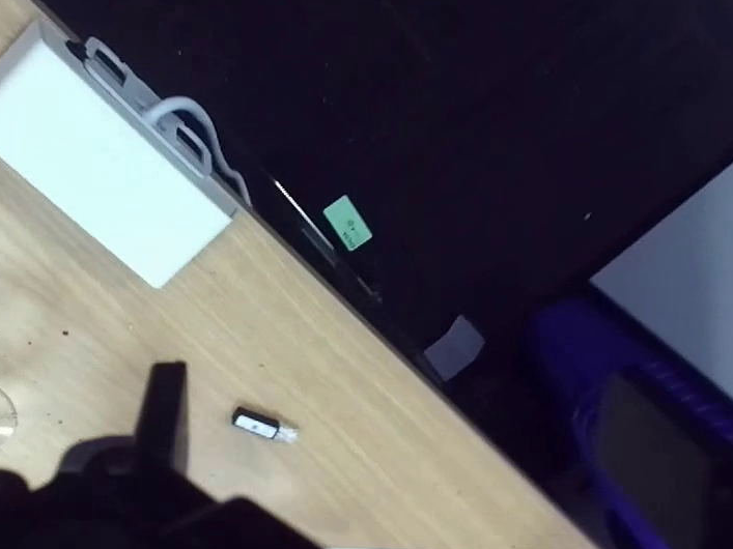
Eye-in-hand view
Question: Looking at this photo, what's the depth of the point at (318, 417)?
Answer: 26.3 inches

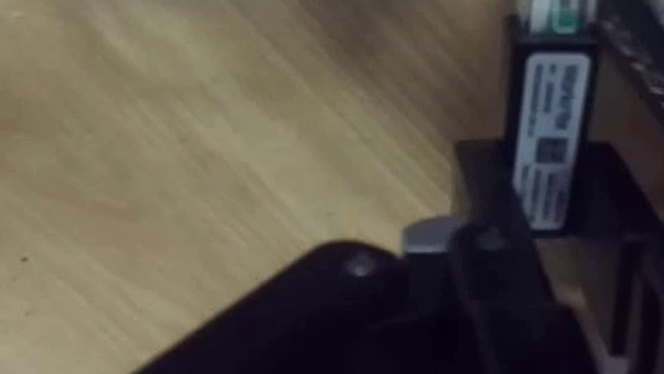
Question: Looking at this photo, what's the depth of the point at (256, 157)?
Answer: 17.1 inches

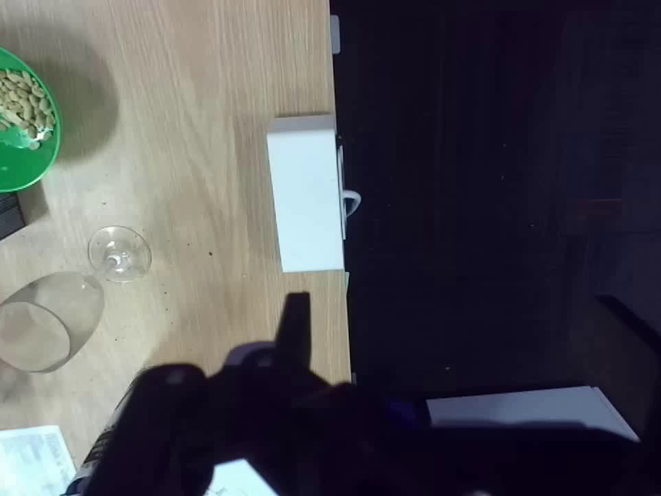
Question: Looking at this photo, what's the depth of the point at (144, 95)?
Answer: 23.3 inches

